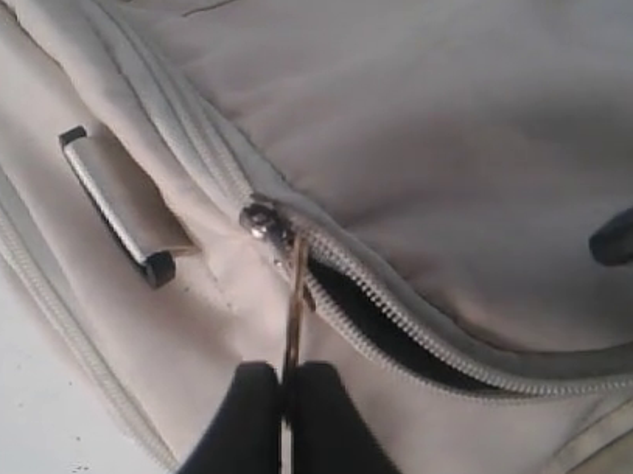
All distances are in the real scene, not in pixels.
Give an estimate of the distance between the point at (408,362) and the point at (255,378). A rough figure will do. Reply in plain English.
=> Straight line: 0.10 metres.
What is the depth value of the point at (67,462)? A rough figure will do. Reply in plain English.
=> Roughly 0.43 metres from the viewpoint.
distance camera the point at (66,449)
A rough figure will do. Reply in plain English.
=> Depth: 0.43 metres.
Compare the point at (176,389) with the point at (255,378): which one is closer to the camera? Reply in plain English.
=> The point at (255,378), I think.
How far would I have to move to get from the point at (176,389) to the point at (67,462) in a straight line? A rough figure will do. Reply in plain English.
=> I get 0.24 metres.
